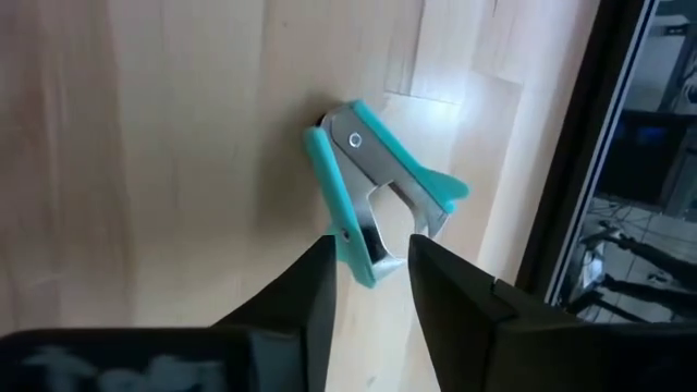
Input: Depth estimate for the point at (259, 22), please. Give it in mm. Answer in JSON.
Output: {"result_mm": 88}
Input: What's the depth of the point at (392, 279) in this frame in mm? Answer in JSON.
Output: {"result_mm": 149}
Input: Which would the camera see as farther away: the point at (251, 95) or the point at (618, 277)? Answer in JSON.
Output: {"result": "point at (618, 277)"}
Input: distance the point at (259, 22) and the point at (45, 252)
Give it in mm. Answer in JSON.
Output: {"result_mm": 71}
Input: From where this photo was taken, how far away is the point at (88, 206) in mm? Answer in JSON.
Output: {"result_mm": 78}
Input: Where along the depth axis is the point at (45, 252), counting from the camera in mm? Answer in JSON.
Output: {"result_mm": 76}
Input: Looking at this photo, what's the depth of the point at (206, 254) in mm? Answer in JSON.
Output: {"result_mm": 98}
